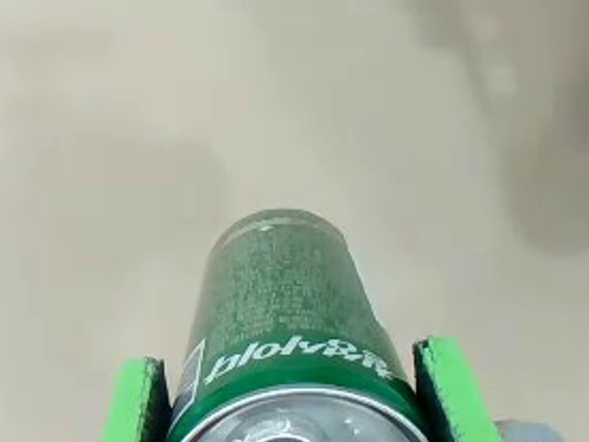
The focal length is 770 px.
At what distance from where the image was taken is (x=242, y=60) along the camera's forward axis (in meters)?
0.44

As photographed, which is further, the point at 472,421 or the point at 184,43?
the point at 184,43

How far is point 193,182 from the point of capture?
17.80 inches

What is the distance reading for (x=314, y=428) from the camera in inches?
4.93

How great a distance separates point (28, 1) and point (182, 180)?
0.467ft

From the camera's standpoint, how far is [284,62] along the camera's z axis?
0.44 meters

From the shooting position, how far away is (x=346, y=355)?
13.7 cm

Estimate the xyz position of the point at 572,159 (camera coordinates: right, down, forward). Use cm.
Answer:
(17.3, -3.7, 46.0)

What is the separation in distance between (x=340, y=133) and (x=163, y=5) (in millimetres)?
128

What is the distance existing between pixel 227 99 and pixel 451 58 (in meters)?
0.14

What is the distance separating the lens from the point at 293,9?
1.435 ft

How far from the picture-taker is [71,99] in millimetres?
441

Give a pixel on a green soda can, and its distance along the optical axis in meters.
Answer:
[293, 374], 0.128 meters

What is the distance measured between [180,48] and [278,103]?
2.60 inches

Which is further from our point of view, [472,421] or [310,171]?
[310,171]

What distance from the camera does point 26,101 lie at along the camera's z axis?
1.443 ft

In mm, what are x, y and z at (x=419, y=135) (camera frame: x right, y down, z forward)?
(74, -50, 453)

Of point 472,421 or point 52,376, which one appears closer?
point 472,421
